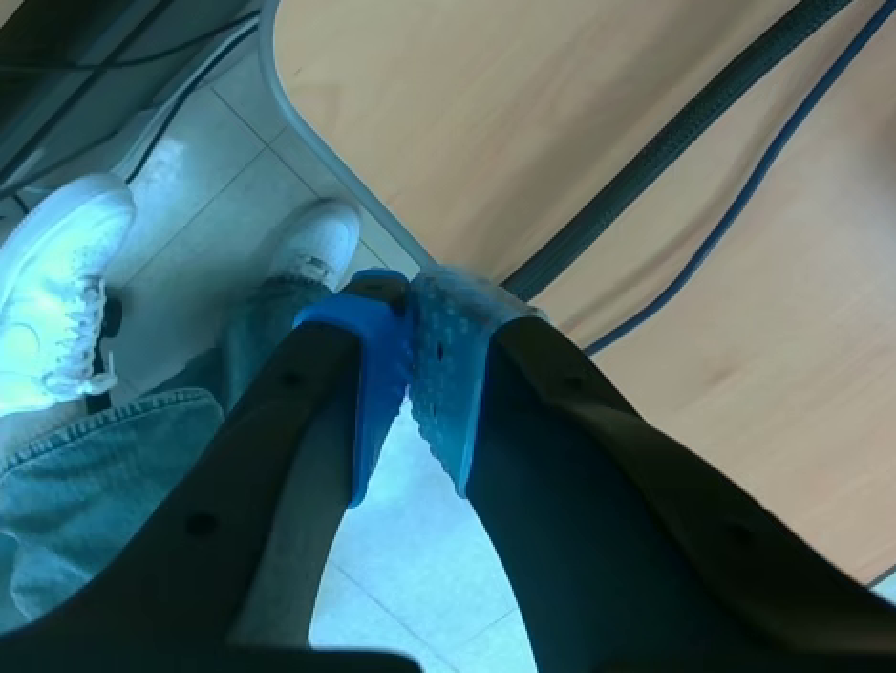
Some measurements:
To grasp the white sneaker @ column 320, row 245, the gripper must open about 4.3 in.
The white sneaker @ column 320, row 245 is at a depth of 41.9 in.
